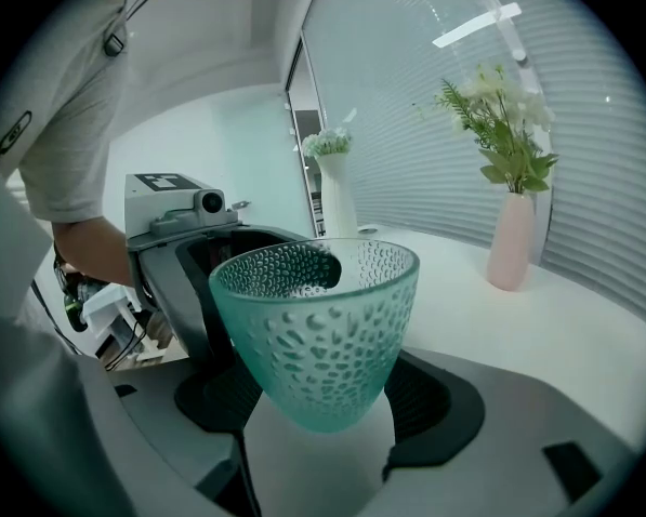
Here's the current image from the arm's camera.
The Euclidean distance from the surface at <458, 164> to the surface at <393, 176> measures 0.9 feet.
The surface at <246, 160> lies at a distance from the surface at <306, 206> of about 2.9 feet.
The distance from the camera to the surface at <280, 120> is 5.1 feet.
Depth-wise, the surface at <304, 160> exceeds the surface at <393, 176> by 3.9 feet.
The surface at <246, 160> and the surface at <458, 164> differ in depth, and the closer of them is the surface at <458, 164>.
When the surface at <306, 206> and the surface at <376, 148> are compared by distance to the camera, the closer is the surface at <376, 148>.
